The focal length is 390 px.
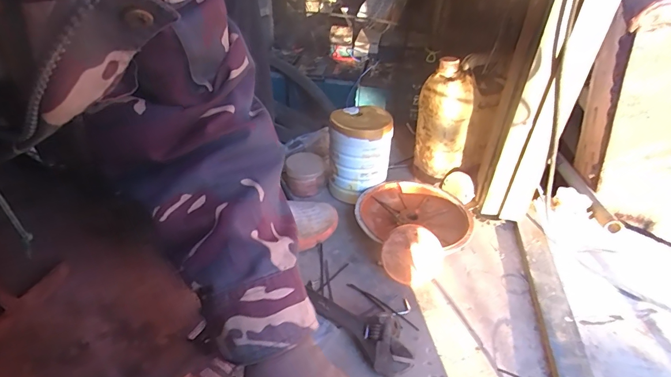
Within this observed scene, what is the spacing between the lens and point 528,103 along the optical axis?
0.624m

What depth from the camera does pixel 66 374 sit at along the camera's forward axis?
0.524m

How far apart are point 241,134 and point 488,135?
22.48 inches

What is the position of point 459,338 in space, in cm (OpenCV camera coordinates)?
(18.8, 22.7, 58.9)

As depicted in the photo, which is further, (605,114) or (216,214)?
(605,114)

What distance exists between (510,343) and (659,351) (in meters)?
0.257

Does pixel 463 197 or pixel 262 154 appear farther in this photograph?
pixel 463 197

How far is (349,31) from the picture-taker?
1.251m

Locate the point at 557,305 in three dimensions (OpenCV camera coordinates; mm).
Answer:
(353, 186, 617)

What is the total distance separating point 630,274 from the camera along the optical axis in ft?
2.410

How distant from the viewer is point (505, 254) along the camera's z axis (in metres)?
0.725

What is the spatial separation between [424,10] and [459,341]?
48.72 inches

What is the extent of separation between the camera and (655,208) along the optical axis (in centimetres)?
90.3

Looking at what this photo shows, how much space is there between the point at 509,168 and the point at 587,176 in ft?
1.229

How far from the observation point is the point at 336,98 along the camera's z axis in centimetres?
105.3

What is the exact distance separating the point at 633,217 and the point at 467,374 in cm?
65.9

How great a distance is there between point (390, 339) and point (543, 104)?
1.424ft

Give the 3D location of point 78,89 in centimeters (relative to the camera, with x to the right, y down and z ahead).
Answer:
(-13.0, -5.0, 19.7)

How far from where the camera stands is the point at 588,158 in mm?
930

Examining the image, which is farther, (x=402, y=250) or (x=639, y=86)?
(x=639, y=86)

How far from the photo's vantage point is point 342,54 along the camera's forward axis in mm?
1162

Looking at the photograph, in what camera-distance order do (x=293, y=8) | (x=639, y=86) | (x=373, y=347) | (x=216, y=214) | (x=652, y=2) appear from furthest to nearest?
(x=293, y=8), (x=639, y=86), (x=652, y=2), (x=373, y=347), (x=216, y=214)

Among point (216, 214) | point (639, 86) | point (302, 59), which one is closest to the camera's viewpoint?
point (216, 214)
